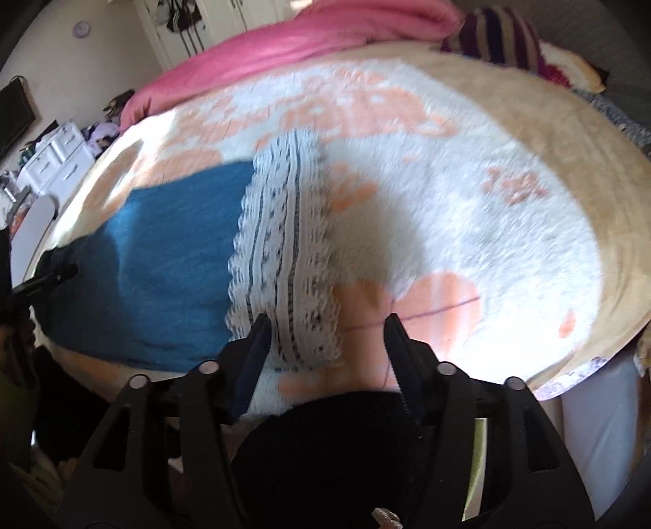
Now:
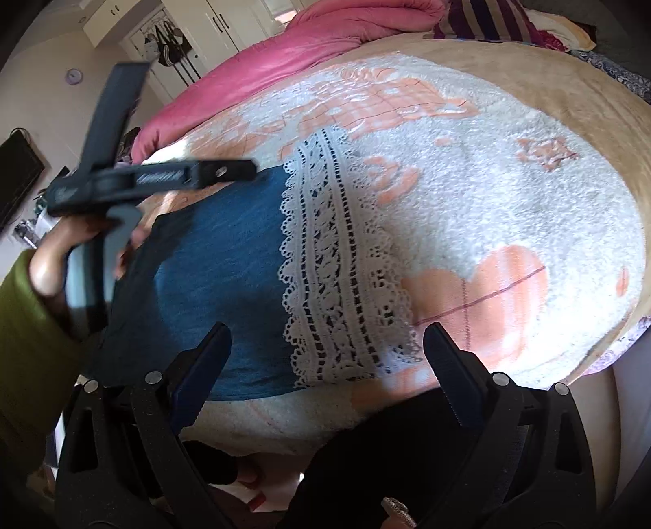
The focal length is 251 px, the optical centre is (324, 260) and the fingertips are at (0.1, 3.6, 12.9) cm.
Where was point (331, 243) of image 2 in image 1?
[277, 245]
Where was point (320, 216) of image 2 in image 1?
[273, 216]
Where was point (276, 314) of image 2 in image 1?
[221, 300]
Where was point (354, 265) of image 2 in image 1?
[293, 269]
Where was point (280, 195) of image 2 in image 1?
[244, 190]
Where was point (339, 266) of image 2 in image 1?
[280, 267]
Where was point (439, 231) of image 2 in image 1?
[380, 247]
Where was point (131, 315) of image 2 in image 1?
[93, 283]
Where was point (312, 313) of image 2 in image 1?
[252, 306]
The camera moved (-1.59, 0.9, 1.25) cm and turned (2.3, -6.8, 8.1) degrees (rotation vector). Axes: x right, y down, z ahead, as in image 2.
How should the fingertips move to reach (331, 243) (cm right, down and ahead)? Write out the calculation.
In image 1: (277, 245)
Lens distortion: small
Corrected for the turn = (277, 245) rotated by (-2.3, 6.8, -8.1) degrees = (306, 260)
Parallax in x = 306 - 331 = -25 px
Pixels from centre = 306 - 324 = -18 px
Depth = (focal length · move right - pixels from centre · move ahead) / parallax = (251 · (-1.59) - (-18) · 1.25) / (-25) = (-399.09 - (-22.5)) / (-25) = -376.59 / (-25) = 15.1 cm
Right of the camera = (x - centre x) · depth / focal length = (331 - 324) · 15.1 / 251 = 0.4 cm
Down from the camera = (y - centre y) · depth / focal length = (243 - 260) · 15.1 / 251 = -1.0 cm
Offset = (right, down, depth) - fingertips = (0.4, -1.0, 15.1) - (0.1, 3.6, 12.9) = (0.3, -4.6, 2.2) cm
If I closed now, would that point be between the fingertips? no
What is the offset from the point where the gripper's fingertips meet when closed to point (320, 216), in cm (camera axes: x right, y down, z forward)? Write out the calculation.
In image 1: (273, 216)
Lens distortion: small
Corrected for the turn = (273, 216) rotated by (-2.3, 6.8, -8.1) degrees = (299, 232)
Parallax in x = 299 - 320 = -21 px
Pixels from centre = 299 - 324 = -25 px
Depth = (focal length · move right - pixels from centre · move ahead) / parallax = (251 · (-1.59) - (-25) · 1.25) / (-21) = (-399.09 - (-31.25)) / (-21) = -367.84 / (-21) = 17.5 cm
Right of the camera = (x - centre x) · depth / focal length = (320 - 324) · 17.5 / 251 = -0.3 cm
Down from the camera = (y - centre y) · depth / focal length = (216 - 260) · 17.5 / 251 = -3.1 cm
Offset = (right, down, depth) - fingertips = (-0.3, -3.1, 17.5) - (0.1, 3.6, 12.9) = (-0.4, -6.7, 4.6) cm
If I closed now, would that point be between the fingertips? no
